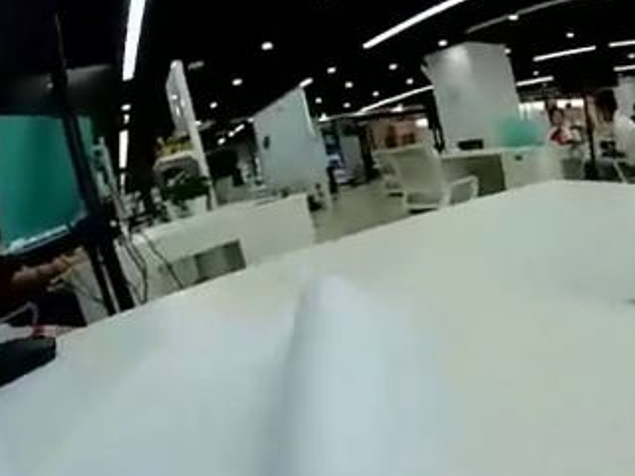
camera-to-spot at pixel (411,94) distance	5.479 m
the spot at pixel (536,175) distance to camera	3.036 m
the spot at pixel (536,175)–the spot at pixel (104,332) distance	3.344 m
